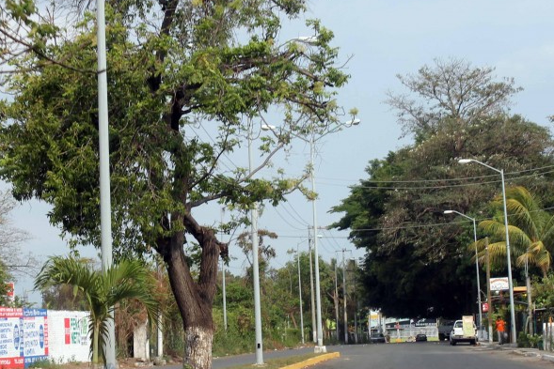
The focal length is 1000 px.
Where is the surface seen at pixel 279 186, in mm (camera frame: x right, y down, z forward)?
(58, 40, 22106)

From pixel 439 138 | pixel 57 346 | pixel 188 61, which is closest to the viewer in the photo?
pixel 188 61

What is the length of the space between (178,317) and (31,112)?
2530 cm

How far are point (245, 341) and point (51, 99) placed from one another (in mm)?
37875

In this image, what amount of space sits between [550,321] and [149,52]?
27.3 m

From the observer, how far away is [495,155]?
2554 inches

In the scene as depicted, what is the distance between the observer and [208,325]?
2211 centimetres

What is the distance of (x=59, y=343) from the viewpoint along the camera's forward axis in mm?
38169

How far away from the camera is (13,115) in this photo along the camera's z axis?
798 inches

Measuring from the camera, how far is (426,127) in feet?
238

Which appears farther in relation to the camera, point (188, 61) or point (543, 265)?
point (543, 265)

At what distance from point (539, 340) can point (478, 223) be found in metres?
19.0

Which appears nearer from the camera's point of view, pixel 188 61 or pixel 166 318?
pixel 188 61

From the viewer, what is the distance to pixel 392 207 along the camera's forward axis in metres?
68.7

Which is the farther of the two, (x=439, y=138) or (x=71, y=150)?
(x=439, y=138)

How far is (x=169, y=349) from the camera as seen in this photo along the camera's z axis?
155 feet

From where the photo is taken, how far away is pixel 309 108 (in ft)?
70.0

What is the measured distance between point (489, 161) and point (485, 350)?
64.3 feet

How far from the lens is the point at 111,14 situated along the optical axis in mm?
20899

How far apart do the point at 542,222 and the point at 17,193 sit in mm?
37072

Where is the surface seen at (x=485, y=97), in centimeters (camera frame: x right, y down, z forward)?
(1442, -607, 7049)

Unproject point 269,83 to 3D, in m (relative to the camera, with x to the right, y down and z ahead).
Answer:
(-0.15, -2.04, 20.20)

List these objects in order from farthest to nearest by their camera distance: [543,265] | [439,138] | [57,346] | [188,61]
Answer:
[439,138], [543,265], [57,346], [188,61]
